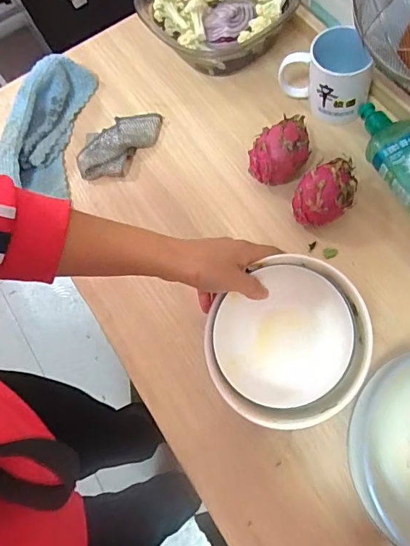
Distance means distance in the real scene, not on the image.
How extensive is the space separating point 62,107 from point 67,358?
0.829 metres

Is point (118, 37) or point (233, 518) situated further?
point (118, 37)

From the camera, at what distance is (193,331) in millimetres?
522

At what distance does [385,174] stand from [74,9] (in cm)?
80.5

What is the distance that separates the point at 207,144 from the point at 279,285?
0.264m

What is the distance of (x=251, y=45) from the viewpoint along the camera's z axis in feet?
1.881

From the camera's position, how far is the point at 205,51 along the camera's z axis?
1.879ft

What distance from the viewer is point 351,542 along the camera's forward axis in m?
0.434

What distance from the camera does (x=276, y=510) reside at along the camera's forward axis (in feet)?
1.483

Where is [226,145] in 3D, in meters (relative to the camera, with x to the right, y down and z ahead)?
(0.031, -0.176, 0.594)

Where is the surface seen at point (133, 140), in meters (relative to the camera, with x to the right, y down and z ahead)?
(-0.093, -0.177, 0.585)

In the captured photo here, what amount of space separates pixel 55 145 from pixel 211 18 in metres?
0.281

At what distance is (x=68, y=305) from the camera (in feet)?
4.342

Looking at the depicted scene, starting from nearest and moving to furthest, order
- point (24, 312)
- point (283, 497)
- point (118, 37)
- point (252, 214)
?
point (283, 497)
point (252, 214)
point (118, 37)
point (24, 312)

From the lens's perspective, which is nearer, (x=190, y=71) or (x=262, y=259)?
(x=262, y=259)

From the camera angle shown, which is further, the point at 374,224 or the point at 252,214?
the point at 252,214

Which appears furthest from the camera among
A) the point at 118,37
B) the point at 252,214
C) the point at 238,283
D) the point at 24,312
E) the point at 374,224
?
the point at 24,312

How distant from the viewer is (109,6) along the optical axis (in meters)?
0.937

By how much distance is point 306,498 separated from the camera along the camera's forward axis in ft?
1.477

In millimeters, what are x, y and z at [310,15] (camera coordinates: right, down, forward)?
(149, -365, 586)

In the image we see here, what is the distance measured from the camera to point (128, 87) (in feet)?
2.114

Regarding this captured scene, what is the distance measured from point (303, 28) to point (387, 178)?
263 millimetres

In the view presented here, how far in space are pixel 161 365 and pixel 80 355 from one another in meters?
0.823
